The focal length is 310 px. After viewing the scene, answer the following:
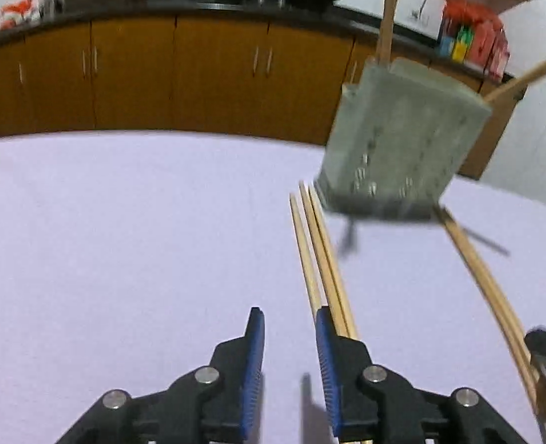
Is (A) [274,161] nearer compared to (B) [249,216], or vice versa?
(B) [249,216]

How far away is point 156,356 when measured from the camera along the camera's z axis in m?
0.161

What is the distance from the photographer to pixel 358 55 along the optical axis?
3.971 feet

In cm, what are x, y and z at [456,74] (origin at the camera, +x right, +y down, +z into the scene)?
(95.3, -80.5, 127.4)

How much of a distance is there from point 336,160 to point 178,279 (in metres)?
0.171

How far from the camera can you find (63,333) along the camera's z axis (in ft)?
0.513

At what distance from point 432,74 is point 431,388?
0.279 m

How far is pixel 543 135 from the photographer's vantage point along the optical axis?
3.972 ft

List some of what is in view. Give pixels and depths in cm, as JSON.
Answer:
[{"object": "lavender table", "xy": [93, 241], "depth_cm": 21.7}, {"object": "grey perforated utensil holder", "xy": [402, 141], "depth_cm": 23.6}]

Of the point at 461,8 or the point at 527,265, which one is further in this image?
the point at 461,8

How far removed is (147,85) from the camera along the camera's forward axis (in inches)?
46.56

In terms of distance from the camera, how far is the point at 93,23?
3.038ft

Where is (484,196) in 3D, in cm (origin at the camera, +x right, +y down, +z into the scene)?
(33.8, -4.6, 40.6)

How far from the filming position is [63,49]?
3.145ft

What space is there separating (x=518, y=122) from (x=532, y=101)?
18.5cm

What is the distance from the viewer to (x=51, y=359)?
14.0 centimetres

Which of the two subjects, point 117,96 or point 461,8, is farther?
point 461,8

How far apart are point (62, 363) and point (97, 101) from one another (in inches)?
55.07
